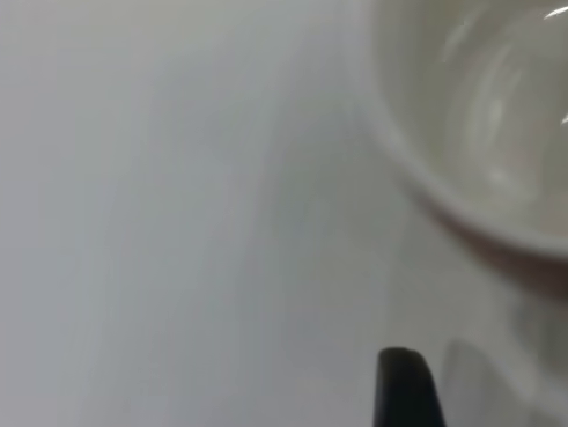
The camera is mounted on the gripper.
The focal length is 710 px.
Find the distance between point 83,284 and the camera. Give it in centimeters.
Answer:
It's roughly 28.7 centimeters from the lens.
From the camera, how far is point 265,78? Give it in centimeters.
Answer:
Point 265,78 sits about 26.7 centimeters away.
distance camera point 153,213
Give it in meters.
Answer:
Approximately 0.279 meters.
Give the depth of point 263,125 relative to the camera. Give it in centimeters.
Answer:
Roughly 26.4 centimeters.
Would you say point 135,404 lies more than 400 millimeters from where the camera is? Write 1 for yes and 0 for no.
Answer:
0
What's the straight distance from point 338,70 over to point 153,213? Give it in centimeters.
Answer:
My estimate is 9.0 centimeters.
